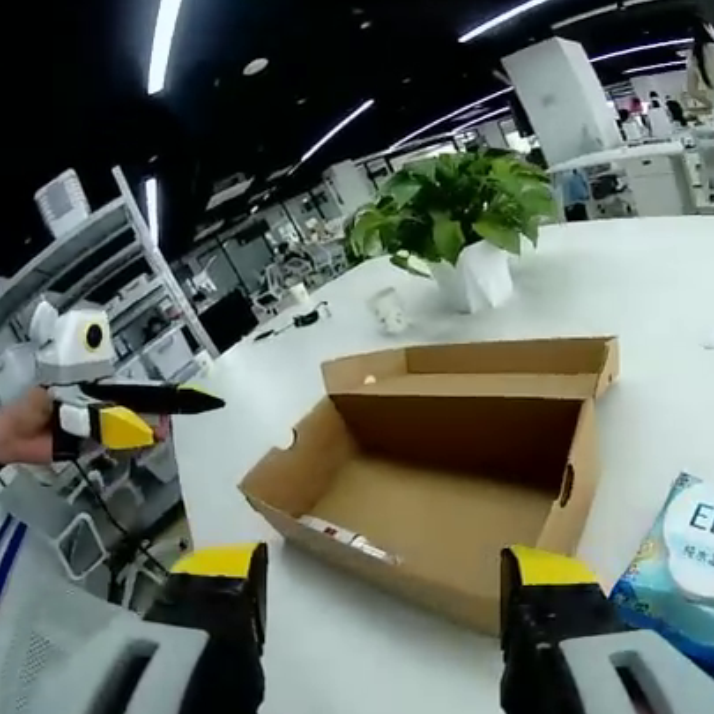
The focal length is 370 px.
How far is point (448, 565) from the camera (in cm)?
26.3
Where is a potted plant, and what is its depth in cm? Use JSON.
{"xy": [452, 214], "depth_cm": 55.5}
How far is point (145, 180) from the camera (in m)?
2.920
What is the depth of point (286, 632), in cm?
26.2
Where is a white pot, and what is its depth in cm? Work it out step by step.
Position in the image: (475, 284)
Edge pixels: (443, 293), (507, 265)
Span in pixels = √((507 - 443)² + (293 - 265)²) = 70 px
Actual span ≈ 13.1 cm
Depth = focal length · actual span / span in pixels = 370 · 13.1 / 70 = 69.2 cm
